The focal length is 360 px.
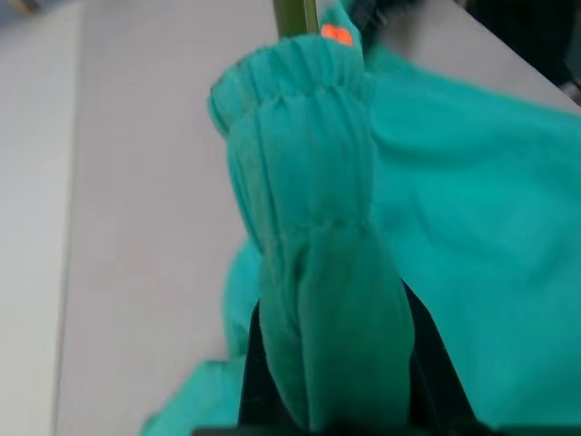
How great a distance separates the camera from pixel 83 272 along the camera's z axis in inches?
10.05

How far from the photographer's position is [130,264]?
248mm

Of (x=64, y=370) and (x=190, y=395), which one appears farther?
(x=64, y=370)

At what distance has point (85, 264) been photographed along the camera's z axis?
25.8 centimetres

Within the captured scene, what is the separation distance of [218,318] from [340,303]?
16.5cm

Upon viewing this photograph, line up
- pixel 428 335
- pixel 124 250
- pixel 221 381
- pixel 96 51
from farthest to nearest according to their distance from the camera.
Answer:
1. pixel 96 51
2. pixel 124 250
3. pixel 221 381
4. pixel 428 335

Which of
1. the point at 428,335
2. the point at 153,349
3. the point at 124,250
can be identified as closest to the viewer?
the point at 428,335

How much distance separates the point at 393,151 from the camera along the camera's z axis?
21.4 cm

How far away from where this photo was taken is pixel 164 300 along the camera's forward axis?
0.228 meters

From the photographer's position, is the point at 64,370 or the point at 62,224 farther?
the point at 62,224

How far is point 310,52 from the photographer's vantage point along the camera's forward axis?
0.068 meters

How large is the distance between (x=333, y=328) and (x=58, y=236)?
288mm

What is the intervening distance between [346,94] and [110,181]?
282mm

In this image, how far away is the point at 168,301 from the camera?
22.7cm

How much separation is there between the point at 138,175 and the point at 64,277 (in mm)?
94

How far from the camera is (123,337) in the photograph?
0.223 meters

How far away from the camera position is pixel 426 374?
63 mm

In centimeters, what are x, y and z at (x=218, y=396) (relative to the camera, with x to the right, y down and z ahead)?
(-3.3, 8.4, 16.8)

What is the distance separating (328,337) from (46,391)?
23.6 centimetres

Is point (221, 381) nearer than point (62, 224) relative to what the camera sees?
Yes

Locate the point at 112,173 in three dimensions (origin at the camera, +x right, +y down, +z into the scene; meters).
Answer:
(-0.148, -0.038, 0.300)

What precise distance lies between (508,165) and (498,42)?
0.429 ft

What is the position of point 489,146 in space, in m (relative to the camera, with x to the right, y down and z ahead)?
(0.116, -0.042, 0.202)
